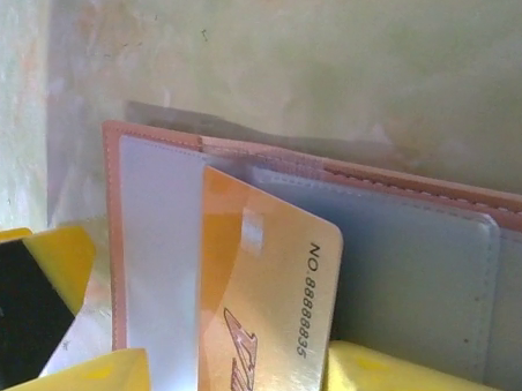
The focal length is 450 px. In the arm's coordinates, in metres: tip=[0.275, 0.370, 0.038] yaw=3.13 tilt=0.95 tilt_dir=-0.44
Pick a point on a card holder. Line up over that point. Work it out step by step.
Card holder: pixel (431, 260)
Where the gripper would land: (280, 347)
Offset right in the image ~ 0.028 m
Offset up in the image ~ 0.022 m
Image right, in the arm's axes = (cos(yaw), sin(yaw)) = (cos(3.13), sin(3.13)) = (-1.000, 0.012)
Image up, in the arm's axes = (-sin(yaw), cos(yaw)) = (-0.012, -1.000)
Move = offset right * image right + offset up * image up = 0.028 * (-1.000, 0.012) + 0.022 * (-0.012, -1.000) = (-0.028, -0.022) m
Target = tip + move = (0.275, 0.370) + (-0.028, -0.022) = (0.247, 0.348) m
Distance to move = sqrt((-0.028)**2 + (-0.022)**2) = 0.036 m
Already lined up (within 0.02 m)? 0.036 >= 0.02, so no
